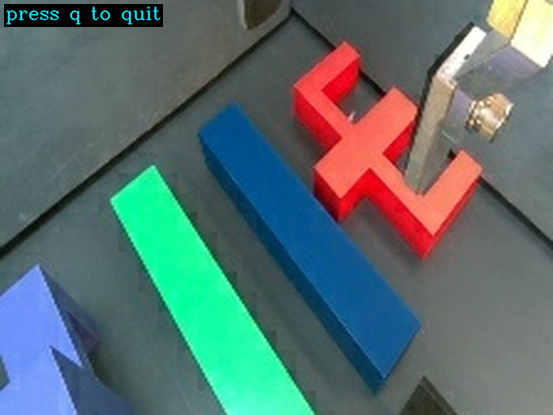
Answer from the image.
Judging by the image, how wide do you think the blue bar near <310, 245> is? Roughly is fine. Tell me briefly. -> Approximately 5cm.
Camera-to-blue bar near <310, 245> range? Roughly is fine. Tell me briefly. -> Estimated at 27cm.
